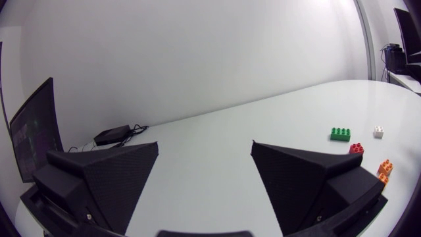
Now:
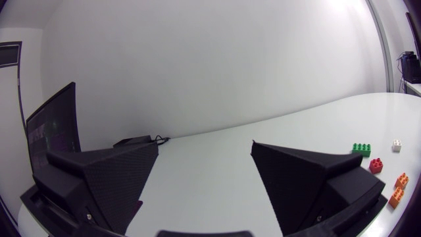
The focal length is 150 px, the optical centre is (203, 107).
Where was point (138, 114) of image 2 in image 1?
[116, 105]
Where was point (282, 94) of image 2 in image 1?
[260, 79]
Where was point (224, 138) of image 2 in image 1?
[202, 124]
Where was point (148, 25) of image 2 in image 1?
[124, 13]
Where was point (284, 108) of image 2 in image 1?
[262, 92]
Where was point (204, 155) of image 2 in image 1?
[183, 142]
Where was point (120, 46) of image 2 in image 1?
[96, 36]
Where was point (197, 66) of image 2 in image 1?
[173, 53]
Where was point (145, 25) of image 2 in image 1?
[120, 13]
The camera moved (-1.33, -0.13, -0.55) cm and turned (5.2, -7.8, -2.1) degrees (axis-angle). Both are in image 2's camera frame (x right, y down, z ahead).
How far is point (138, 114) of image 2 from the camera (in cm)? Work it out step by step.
Same point in image 1: (116, 105)
Lens distortion: too large to triangulate
Depth by eye ≈ 87.2 cm
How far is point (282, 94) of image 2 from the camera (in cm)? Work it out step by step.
Same point in image 1: (260, 79)
Lens distortion: too large to triangulate
Depth by eye ≈ 71.6 cm
